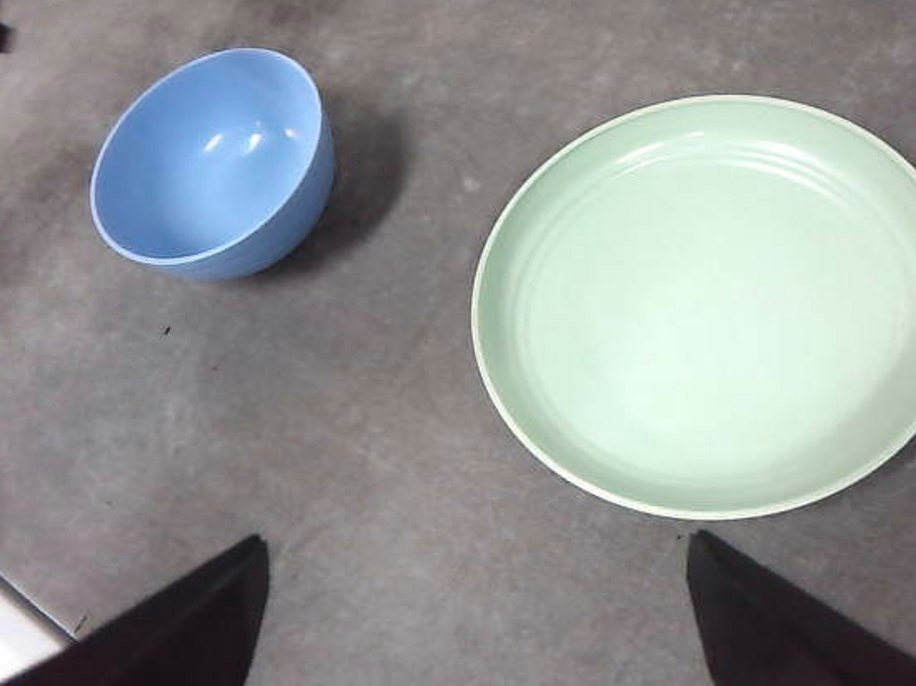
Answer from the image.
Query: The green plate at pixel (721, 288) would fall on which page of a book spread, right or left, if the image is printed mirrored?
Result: Left.
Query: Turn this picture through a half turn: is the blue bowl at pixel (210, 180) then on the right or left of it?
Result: Right.
